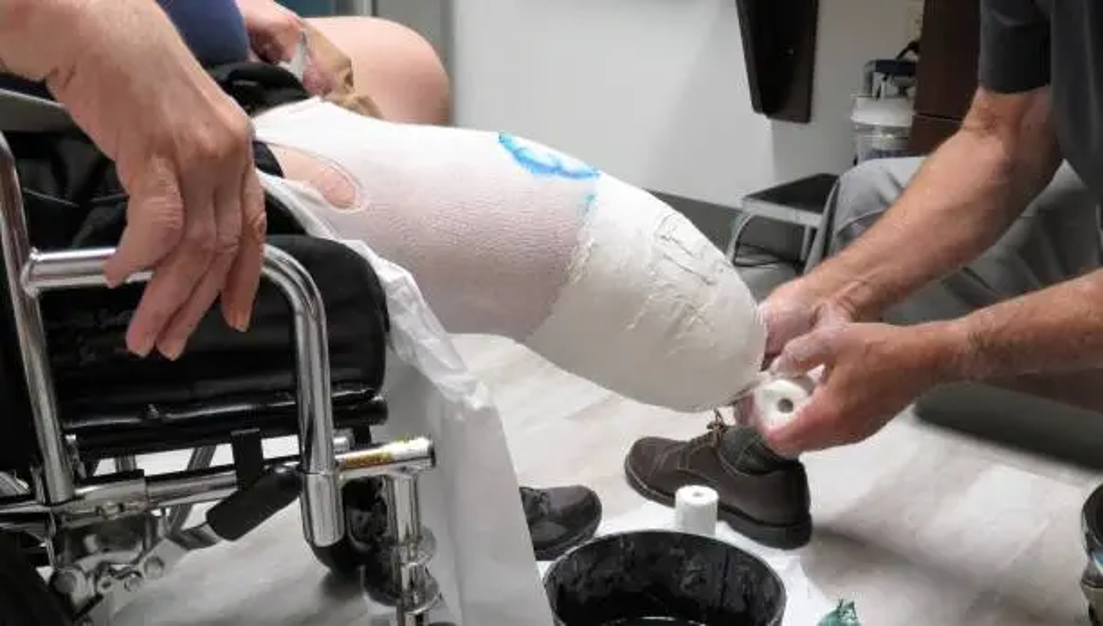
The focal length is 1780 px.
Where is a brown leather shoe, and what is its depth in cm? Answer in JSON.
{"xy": [732, 477], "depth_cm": 248.6}
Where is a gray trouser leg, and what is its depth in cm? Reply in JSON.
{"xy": [990, 275], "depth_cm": 258.0}
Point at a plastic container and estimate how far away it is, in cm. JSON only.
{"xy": [882, 127], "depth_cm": 310.6}
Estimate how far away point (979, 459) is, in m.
2.694
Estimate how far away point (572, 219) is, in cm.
185.5
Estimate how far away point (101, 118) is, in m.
1.582
